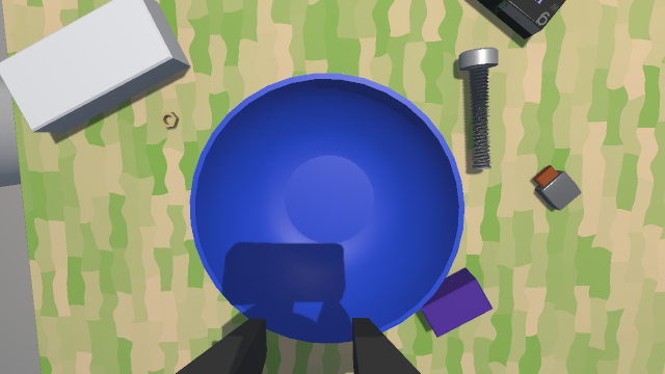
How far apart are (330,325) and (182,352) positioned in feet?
0.417

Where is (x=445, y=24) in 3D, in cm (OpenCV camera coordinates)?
(7.3, -10.5, 24.5)

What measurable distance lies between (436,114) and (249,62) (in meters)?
0.129

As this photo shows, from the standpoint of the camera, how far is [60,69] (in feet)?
0.749

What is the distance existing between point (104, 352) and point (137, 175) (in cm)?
13.6

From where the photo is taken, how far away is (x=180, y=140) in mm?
260

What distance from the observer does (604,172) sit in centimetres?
25.4

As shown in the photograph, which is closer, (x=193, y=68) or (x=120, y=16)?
(x=120, y=16)

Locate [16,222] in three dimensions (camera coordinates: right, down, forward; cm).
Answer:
(-100.3, 11.4, 120.9)

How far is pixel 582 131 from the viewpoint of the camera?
25.1 centimetres

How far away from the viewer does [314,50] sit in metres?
0.250

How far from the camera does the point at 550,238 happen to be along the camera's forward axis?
0.261 metres

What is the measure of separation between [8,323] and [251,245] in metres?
1.485

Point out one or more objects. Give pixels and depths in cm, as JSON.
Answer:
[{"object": "bowl", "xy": [326, 207], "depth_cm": 25.9}, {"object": "bolt", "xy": [479, 92], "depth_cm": 23.5}, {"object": "block", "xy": [455, 302], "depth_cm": 24.3}, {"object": "nut", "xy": [164, 119], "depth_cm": 25.6}, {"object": "plug", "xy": [556, 187], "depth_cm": 24.6}]

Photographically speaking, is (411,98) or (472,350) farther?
(472,350)

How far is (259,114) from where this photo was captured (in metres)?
0.220

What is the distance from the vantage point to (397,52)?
0.815 feet
